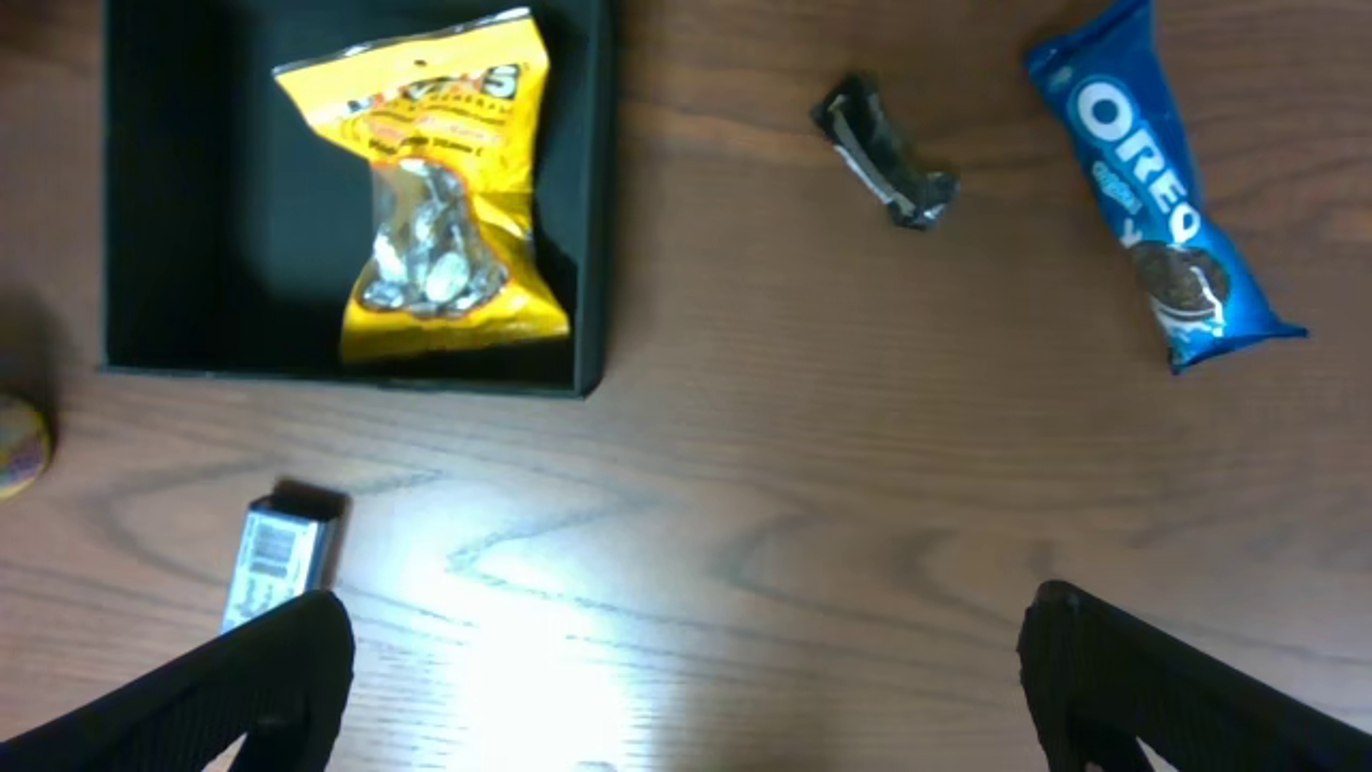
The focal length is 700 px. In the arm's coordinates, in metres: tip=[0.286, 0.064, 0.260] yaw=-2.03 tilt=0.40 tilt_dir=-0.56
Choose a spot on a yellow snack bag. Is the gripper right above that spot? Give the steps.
Yellow snack bag: at (425, 99)
Where the gripper would land: (661, 433)
Error right in the image: about -0.104 m
Error up in the image: about 0.153 m
Image right, in the arm's axes = (cos(yaw), sin(yaw)) = (cos(-2.03), sin(-2.03)) = (-0.443, -0.896)
Image up, in the arm's axes = (-sin(yaw), cos(yaw)) = (0.896, -0.443)
Move = error right * image right + error up * image up = -0.104 * (-0.443, -0.896) + 0.153 * (0.896, -0.443) = (0.183, 0.025) m
Target = tip + move = (0.286, 0.064) + (0.183, 0.025) = (0.469, 0.089) m
Distance to move = sqrt(0.183^2 + 0.025^2) = 0.185 m
Lined up (within 0.02 m)? 0.185 >= 0.02, so no
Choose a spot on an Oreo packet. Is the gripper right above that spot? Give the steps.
Oreo packet: at (1094, 67)
Where the gripper would land: (661, 433)
Error right in the image: about 0.204 m
Error up in the image: about 0.178 m
Image right, in the arm's axes = (cos(yaw), sin(yaw)) = (cos(-2.03), sin(-2.03)) = (-0.443, -0.896)
Image up, in the arm's axes = (-sin(yaw), cos(yaw)) = (0.896, -0.443)
Move = error right * image right + error up * image up = 0.204 * (-0.443, -0.896) + 0.178 * (0.896, -0.443) = (0.069, -0.262) m
Target = tip + move = (0.286, 0.064) + (0.069, -0.262) = (0.355, -0.198) m
Distance to move = sqrt(0.069^2 + (-0.262)^2) = 0.271 m
Lined up (within 0.02 m)? 0.271 >= 0.02, so no
